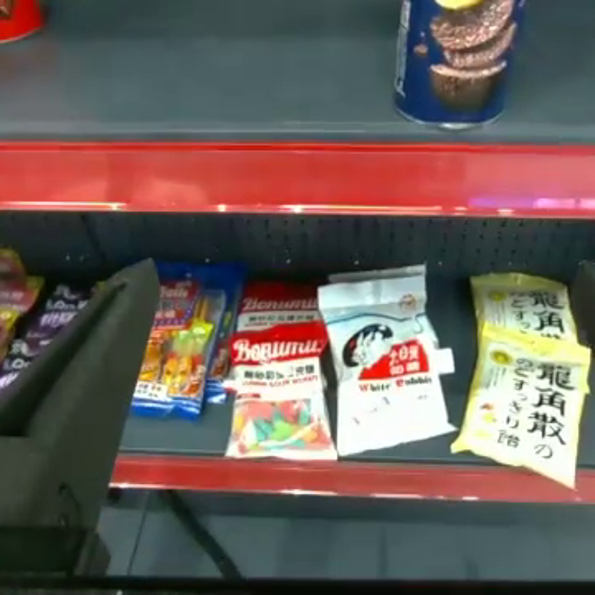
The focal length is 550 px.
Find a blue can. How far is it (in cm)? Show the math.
Location: (458, 60)
Edge pixels: (397, 57), (509, 65)
Apparent span = sqrt((509 - 397)**2 + (65 - 57)**2) = 112 px
Real span ~ 6.0 cm
Depth = focal length * real span / apparent span = 550 * 6.0 / 112 = 29.5 cm
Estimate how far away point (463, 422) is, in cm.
63.4
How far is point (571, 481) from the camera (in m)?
0.584
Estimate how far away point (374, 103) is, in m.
0.334
